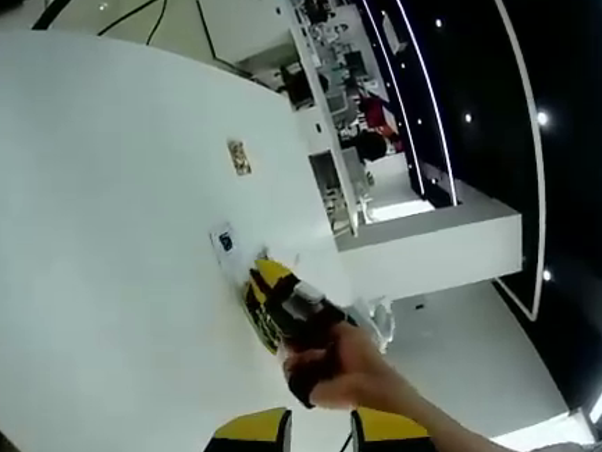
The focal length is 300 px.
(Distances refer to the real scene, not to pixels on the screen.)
Tell me how far it is between pixel (164, 321) and pixel (328, 345). Round it. Tell me briefly. -> 0.2 metres
is pixel (406, 34) more distant from the lens than pixel (438, 152)
Reply YES or NO. -> NO
Which is nearer in depth, pixel (164, 321) or pixel (533, 209)? Tell me briefly. -> Pixel (164, 321), it seems.
If I'm looking through this camera, how far away is pixel (485, 295)? Round it. Answer in a sentence. -> It's 3.3 metres away.
I need to know which of pixel (210, 54) and pixel (328, 345) is farther from the camera. Tell me briefly. -> Pixel (210, 54), I'd say.
